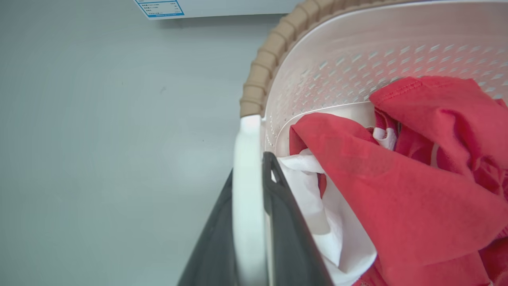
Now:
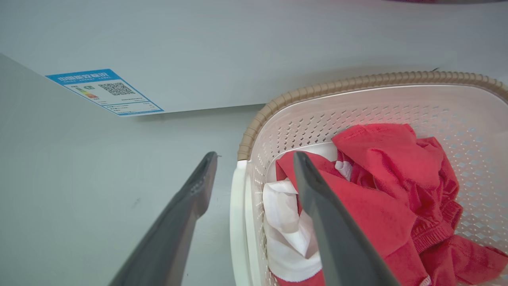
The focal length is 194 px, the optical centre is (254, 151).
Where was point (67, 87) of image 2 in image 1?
out of view
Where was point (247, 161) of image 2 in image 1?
moved
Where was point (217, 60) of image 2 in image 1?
out of view
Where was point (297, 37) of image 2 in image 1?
out of view
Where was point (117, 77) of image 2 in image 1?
out of view
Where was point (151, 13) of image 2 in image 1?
out of view
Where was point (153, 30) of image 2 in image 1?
out of view
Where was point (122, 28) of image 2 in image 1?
out of view
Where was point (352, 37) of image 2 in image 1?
out of view
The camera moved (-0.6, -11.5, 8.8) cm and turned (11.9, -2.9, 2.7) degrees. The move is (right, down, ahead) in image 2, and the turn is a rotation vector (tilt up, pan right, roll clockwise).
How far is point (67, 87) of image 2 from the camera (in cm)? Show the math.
Match in image 1: out of view, so can't triangulate
Depth by eye ≈ 20.3 cm
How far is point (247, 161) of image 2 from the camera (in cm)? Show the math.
Match in image 1: it moved, so can't triangulate
Depth by eye ≈ 16.5 cm
